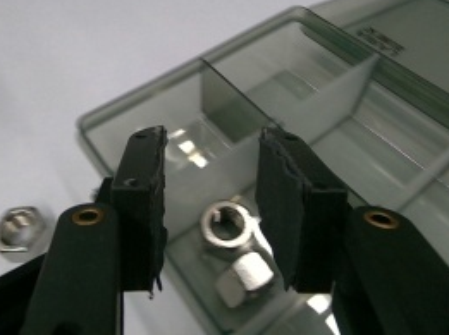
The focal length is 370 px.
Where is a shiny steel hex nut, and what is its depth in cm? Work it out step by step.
Location: (245, 279)
Edges: (221, 298), (265, 263)
Size in the image = √((265 − 221)² + (298 − 263)²) = 56 px
Real size ≈ 2.1 cm
Depth = focal length × real size / size in the image = 370 × 2.1 / 56 = 13.9 cm
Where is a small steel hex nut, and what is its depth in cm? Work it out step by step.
Location: (19, 227)
Edges: (19, 208), (19, 251)
Size in the image = 251 − 208 = 43 px
Real size ≈ 1.9 cm
Depth = focal length × real size / size in the image = 370 × 1.9 / 43 = 16.3 cm
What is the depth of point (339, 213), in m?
0.062
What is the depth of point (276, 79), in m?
0.212
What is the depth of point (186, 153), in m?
0.186
